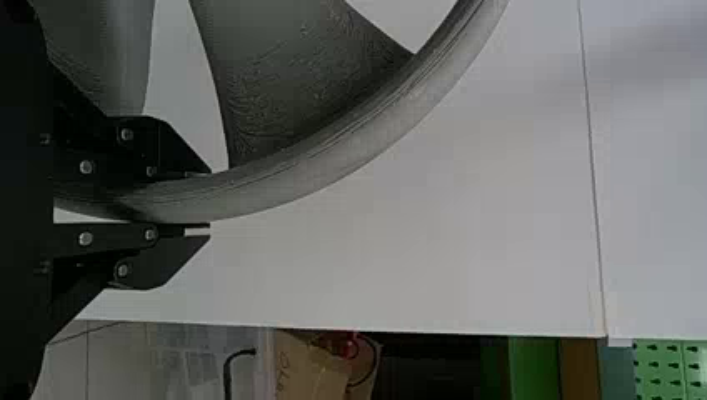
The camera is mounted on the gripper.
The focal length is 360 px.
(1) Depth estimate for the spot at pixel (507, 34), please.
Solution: approximately 37 cm
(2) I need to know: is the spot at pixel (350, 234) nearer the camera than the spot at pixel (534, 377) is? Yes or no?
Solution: yes
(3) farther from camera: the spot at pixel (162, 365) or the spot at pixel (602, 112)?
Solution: the spot at pixel (162, 365)
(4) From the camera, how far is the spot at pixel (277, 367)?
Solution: approximately 74 cm
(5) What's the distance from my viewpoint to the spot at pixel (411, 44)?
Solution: approximately 39 cm
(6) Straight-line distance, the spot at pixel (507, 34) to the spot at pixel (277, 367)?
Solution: approximately 71 cm
